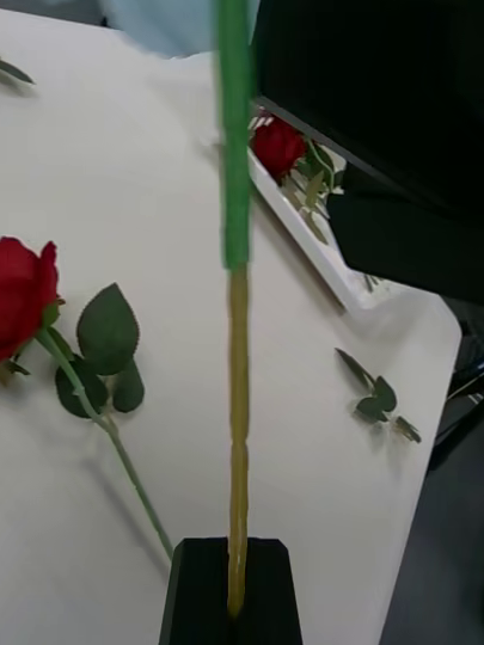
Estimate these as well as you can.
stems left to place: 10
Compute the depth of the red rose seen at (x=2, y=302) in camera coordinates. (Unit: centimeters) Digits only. 26.8
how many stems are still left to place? 10 stems
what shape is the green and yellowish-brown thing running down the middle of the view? long, thin and straight
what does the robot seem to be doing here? sorting or picking up fake flowers
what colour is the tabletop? the tabletop is white.
